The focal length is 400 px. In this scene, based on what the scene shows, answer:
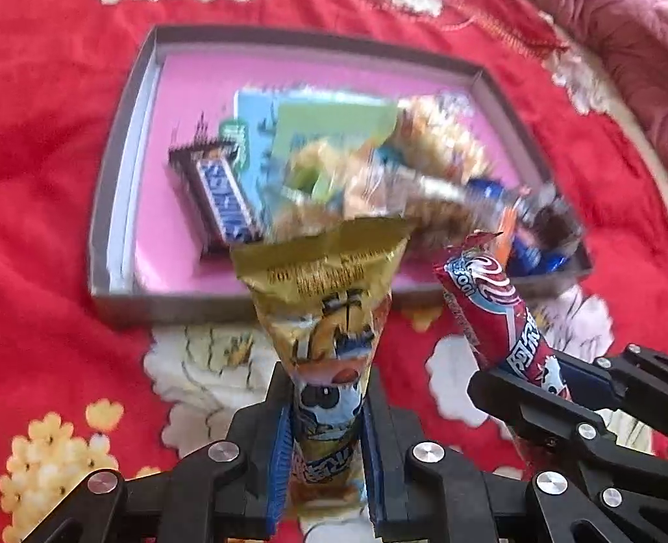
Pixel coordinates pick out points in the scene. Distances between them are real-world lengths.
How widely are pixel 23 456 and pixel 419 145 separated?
0.286m

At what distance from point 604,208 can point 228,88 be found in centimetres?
36.1

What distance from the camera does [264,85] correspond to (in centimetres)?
27.5

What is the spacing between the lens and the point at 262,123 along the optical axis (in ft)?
0.837

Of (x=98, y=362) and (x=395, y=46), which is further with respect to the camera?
(x=395, y=46)

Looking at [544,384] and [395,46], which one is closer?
[544,384]

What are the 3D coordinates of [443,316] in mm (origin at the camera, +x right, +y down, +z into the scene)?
(63, 26, 223)

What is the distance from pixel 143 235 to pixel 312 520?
0.163 metres

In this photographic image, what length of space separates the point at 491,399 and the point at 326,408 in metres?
0.074

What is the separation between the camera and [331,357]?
0.312ft

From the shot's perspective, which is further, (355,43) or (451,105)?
(451,105)

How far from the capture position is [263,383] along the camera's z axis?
171mm

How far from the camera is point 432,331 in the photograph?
21.7cm

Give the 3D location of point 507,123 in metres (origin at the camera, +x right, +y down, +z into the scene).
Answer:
(0.154, -0.131, 0.313)

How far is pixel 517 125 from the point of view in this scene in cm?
30.3

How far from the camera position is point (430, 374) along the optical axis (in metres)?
0.206

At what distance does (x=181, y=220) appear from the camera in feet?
0.670
